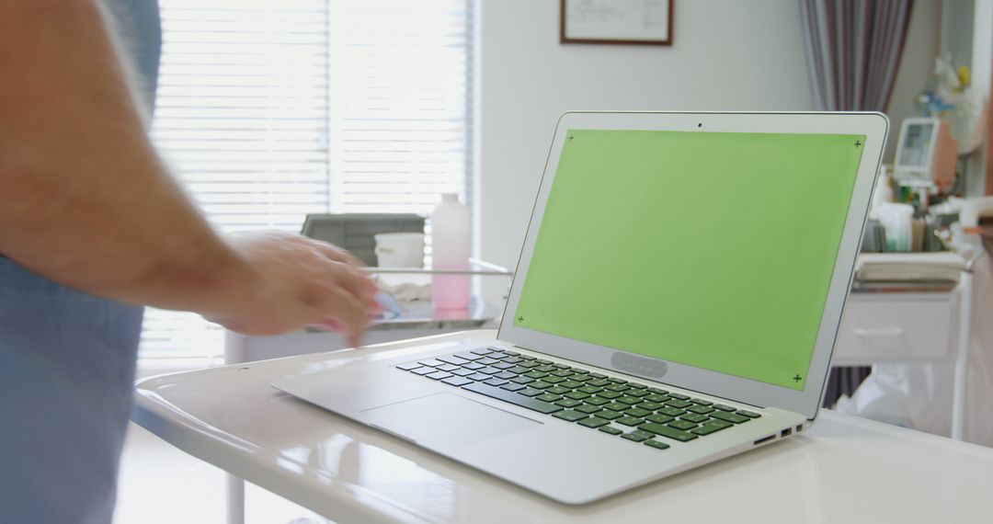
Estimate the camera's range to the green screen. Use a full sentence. The green screen has a depth from the camera of 1.058m.
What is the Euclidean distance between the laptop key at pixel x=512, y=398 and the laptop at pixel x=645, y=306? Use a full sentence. The laptop key at pixel x=512, y=398 and the laptop at pixel x=645, y=306 are 0.163m apart.
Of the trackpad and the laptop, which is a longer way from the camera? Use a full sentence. Between the trackpad and the laptop, the greater distance from the camera belongs to the laptop.
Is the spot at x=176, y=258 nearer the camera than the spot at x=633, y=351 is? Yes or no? yes
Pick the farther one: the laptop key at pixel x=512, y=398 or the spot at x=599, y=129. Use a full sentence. Of the pair the laptop key at pixel x=512, y=398 and the spot at x=599, y=129, the one farther out is the spot at x=599, y=129.
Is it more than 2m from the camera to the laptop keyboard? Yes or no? no
